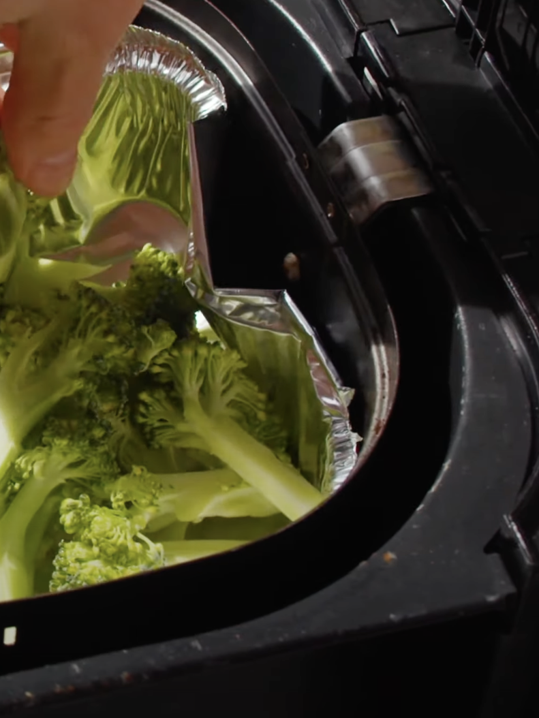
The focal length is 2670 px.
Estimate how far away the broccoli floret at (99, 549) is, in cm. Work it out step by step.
Edge pixels: (53, 559), (164, 559)
Real size ≈ 1.9 cm
Apparent size = 164 - 53 = 111 px
Distance from the camera = focal length * real size / apparent size = 2670 * 1.9 / 111 = 45.7 cm
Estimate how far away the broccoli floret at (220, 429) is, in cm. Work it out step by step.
Edge pixels: (183, 340), (294, 520)
Real size ≈ 3.9 cm
Apparent size = sqrt((294 - 183)^2 + (520 - 340)^2) = 211 px
Distance from the camera = focal length * real size / apparent size = 2670 * 3.9 / 211 = 49.4 cm
